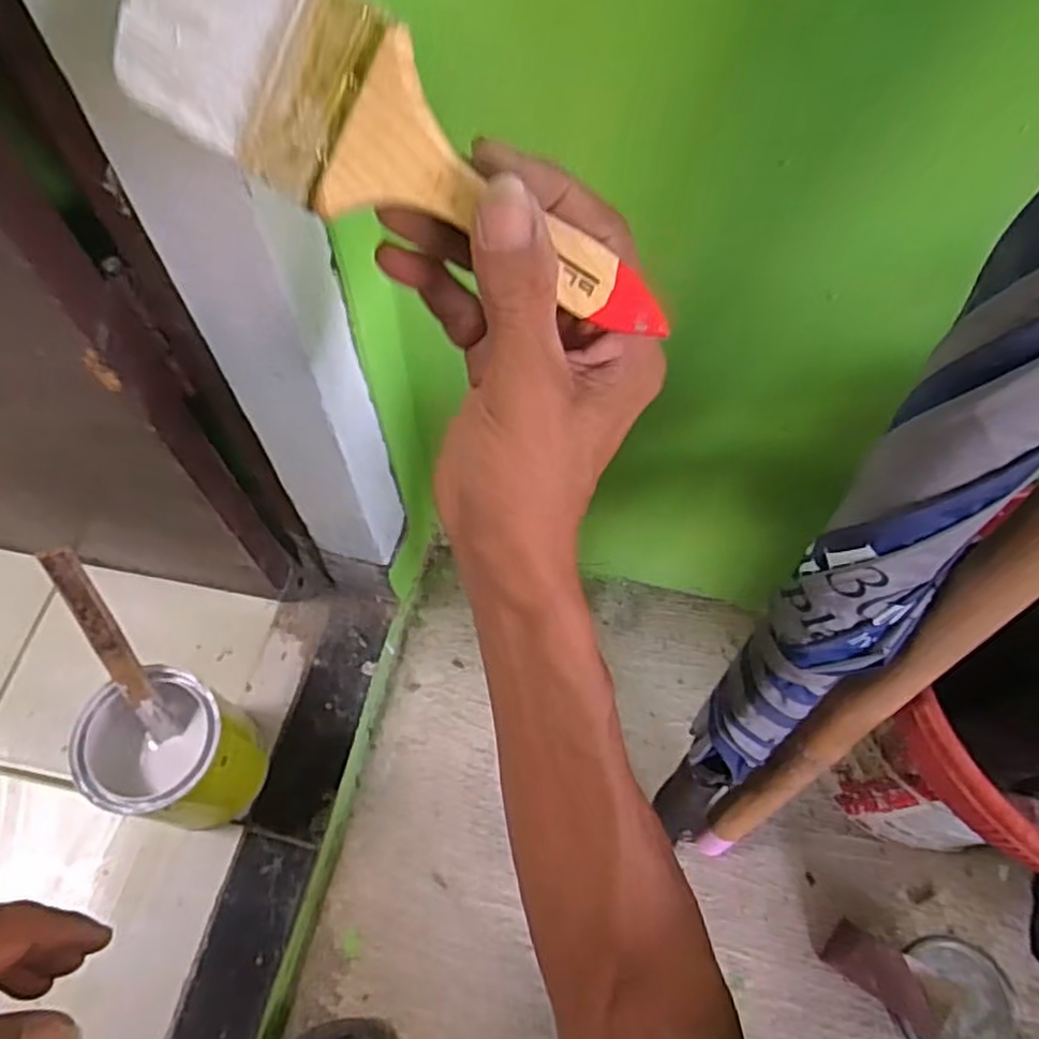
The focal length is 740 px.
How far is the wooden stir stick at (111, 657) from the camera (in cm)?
52.8
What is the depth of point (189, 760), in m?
0.531
